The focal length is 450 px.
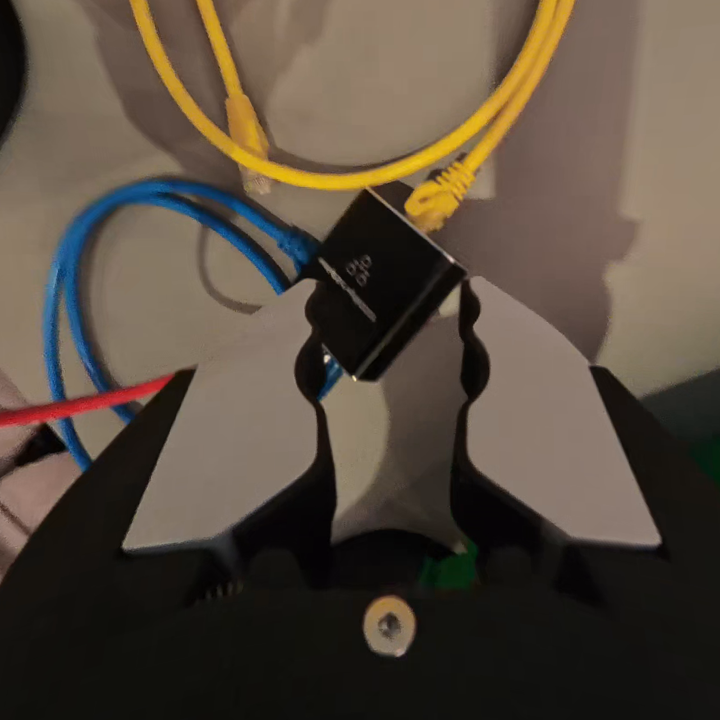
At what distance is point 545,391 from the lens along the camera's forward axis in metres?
0.09

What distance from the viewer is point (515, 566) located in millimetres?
61

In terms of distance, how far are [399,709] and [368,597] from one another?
1.1cm

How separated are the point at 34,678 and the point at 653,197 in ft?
0.66

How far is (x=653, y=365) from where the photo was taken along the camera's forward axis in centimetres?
18.0

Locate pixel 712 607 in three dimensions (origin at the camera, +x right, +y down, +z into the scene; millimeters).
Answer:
(44, 30, 56)

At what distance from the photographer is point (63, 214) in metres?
0.25

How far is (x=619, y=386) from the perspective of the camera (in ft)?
0.28

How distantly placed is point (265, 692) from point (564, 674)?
3.0cm

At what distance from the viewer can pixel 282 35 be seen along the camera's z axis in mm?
177

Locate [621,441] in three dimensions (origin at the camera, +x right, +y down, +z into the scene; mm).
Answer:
(45, 13, 75)

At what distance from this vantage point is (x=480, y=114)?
0.15 metres

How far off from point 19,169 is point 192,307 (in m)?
0.12

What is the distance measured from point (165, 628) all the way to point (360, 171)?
17.6 centimetres

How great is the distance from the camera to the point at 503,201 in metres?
0.17

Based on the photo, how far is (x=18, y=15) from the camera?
214mm

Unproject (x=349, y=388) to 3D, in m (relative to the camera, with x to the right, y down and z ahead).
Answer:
(-0.003, 0.012, 0.235)

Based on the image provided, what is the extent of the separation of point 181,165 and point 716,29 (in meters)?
0.22
